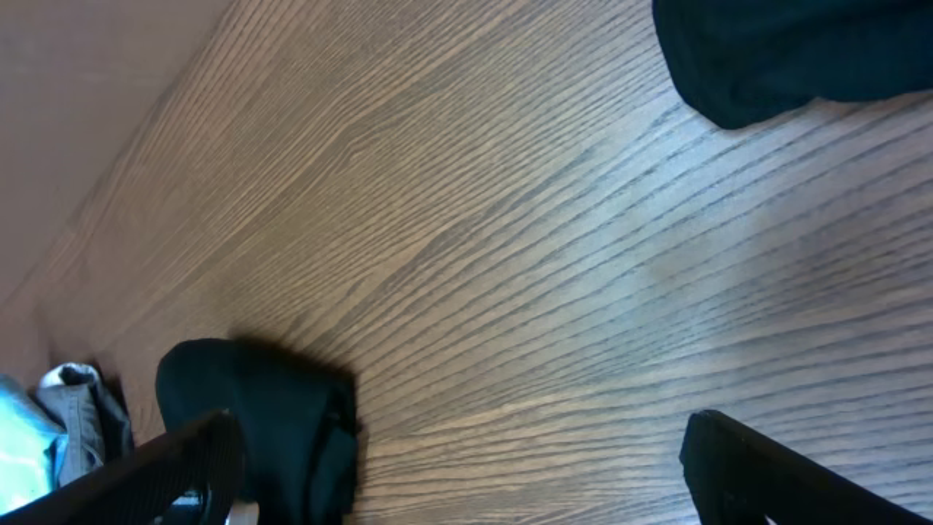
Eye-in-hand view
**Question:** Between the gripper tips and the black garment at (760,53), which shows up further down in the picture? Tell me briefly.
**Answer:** The gripper tips are further down in the picture.

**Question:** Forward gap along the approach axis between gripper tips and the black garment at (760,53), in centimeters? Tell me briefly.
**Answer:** Estimated 13.7 cm.

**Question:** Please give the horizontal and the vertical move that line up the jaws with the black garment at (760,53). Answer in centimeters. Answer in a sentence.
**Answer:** That's 12.0 cm to the right and 6.9 cm up.

